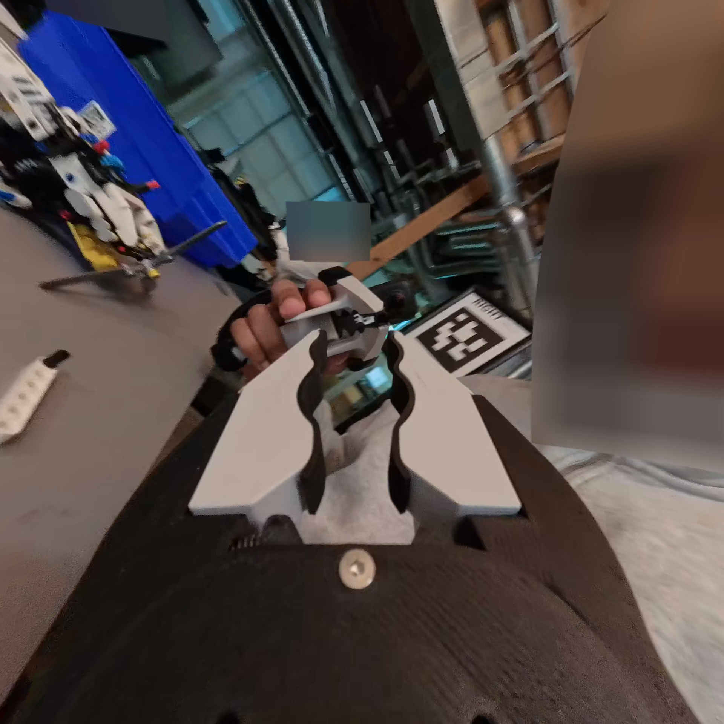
### depth of the spot at pixel (469, 167)
~2.840 metres.

### Depth estimate for the spot at pixel (264, 476), please.
~0.069 metres.

### Distance, the spot at pixel (353, 11) to the spot at pixel (94, 43)?
~4.742 metres.

### Camera-to-spot at pixel (353, 11) range?
~3.452 metres.

